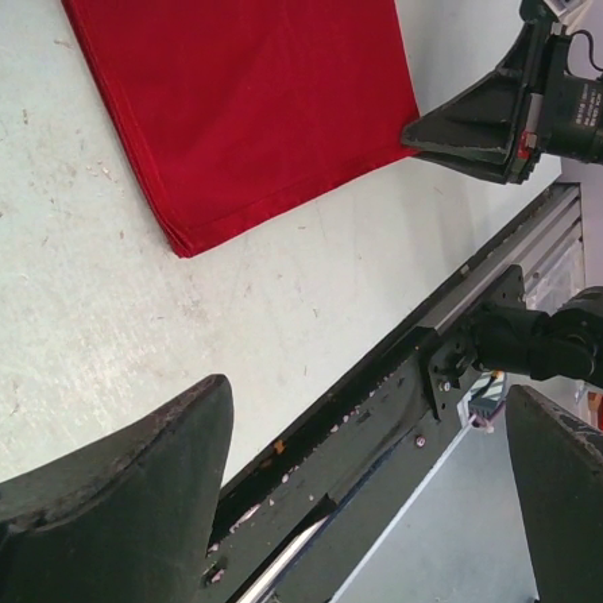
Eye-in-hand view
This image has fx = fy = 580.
How far forward is the cloth at column 255, row 88, measured from the fingertips along where the gripper points?
23.3 cm from the fingertips.
how far left or right do the fingers have to go to be in line with the cloth at column 255, row 88
6.6 cm to the left or so.
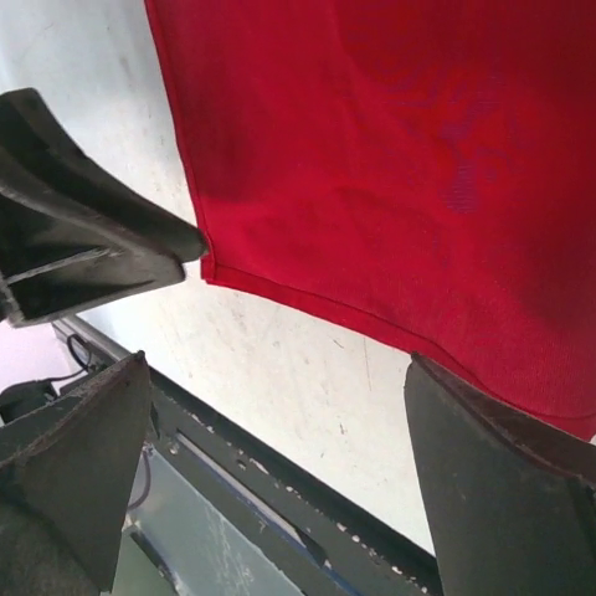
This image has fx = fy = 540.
How far forward is the cloth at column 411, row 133, measured from the fingertips along where the gripper points?
7.5 cm from the fingertips.
how far left or right do the fingers have to go to be in line with the cloth
4.5 cm to the right or so.
